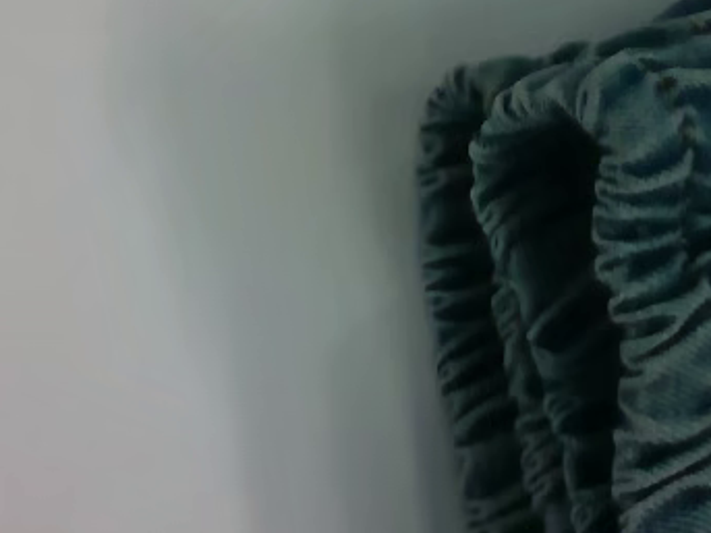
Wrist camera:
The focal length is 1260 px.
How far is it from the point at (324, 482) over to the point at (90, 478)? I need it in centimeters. 3.6
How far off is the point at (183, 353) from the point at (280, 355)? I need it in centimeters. 1.6
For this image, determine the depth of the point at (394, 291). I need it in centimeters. 21.7
